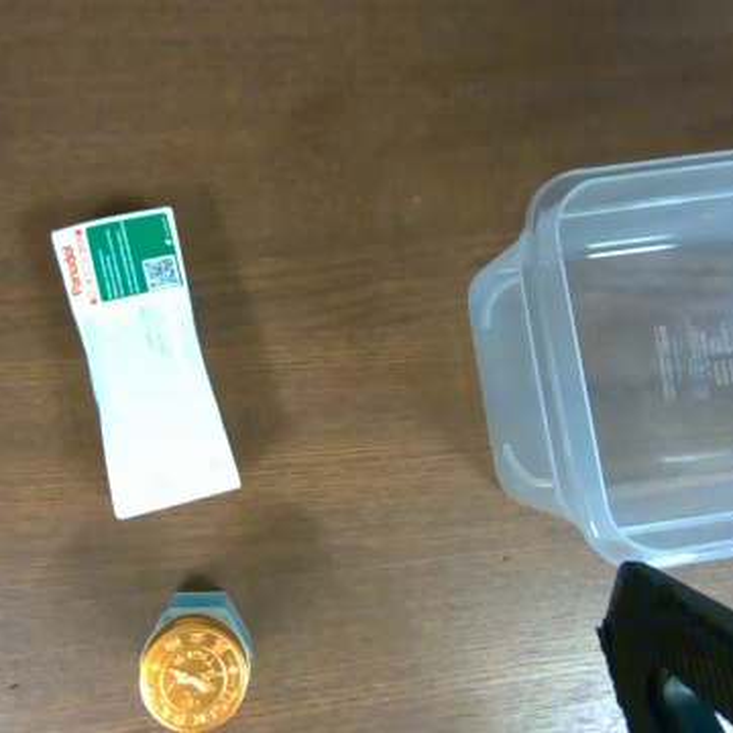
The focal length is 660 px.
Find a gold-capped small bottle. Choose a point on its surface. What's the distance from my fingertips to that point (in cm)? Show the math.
Where the fingertips would meet: pixel (287, 602), depth ~ 9.5 cm
Gold-capped small bottle: pixel (194, 666), depth ~ 23.3 cm
Ahead = object depth - fingertip depth = 23.3 - 9.5 = 13.8 cm
Right of the fingertips ~ -3.4 cm
Down from the fingertips ~ 7.2 cm
Distance = sqrt(ahead**2 + right**2 + down**2) = sqrt(13.8**2 + (-3.4)**2 + 7.2**2) = 15.9 cm
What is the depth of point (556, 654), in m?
0.30
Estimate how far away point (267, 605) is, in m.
0.29
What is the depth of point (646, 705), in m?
0.09
